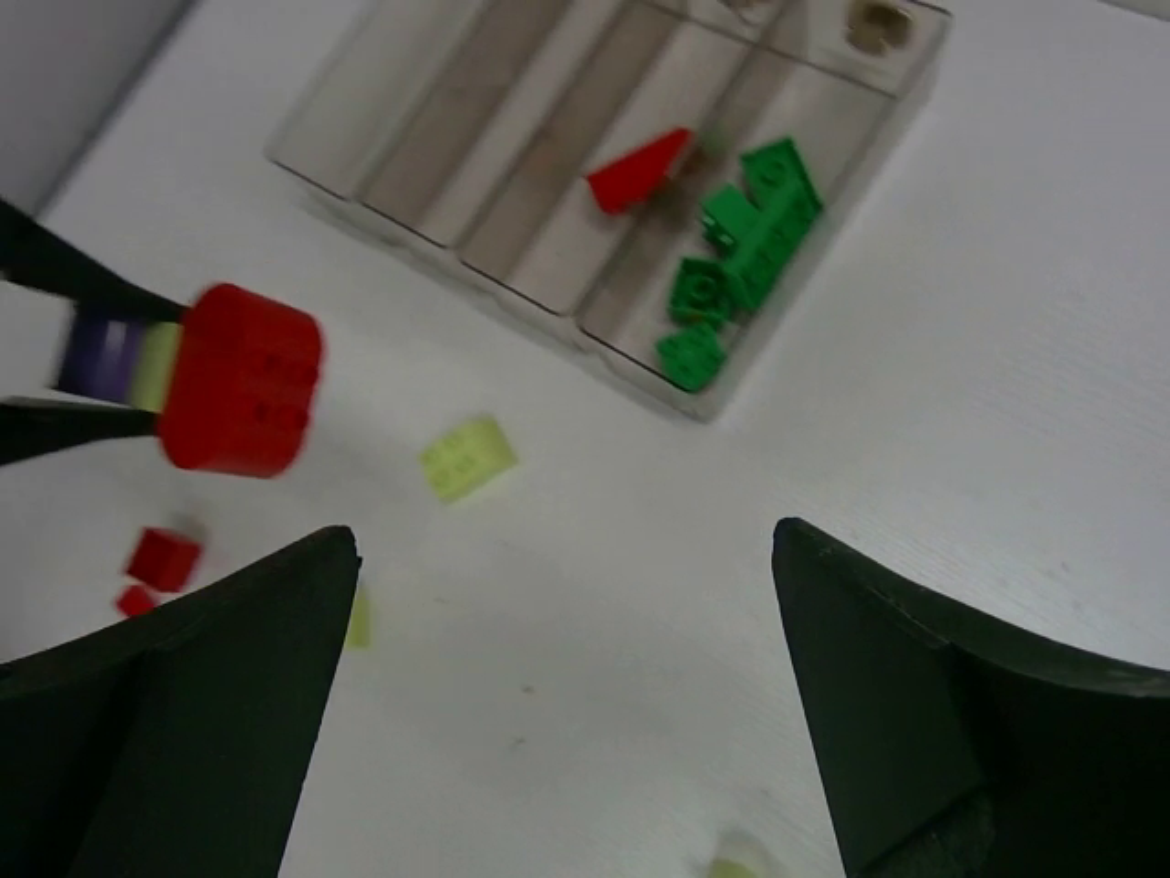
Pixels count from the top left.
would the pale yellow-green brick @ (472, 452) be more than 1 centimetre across yep
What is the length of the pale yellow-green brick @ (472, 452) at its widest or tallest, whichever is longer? Maybe 5.0 centimetres.
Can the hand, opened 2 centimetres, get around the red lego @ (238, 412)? nope
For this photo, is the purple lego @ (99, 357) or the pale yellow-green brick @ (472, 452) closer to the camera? The purple lego is closest.
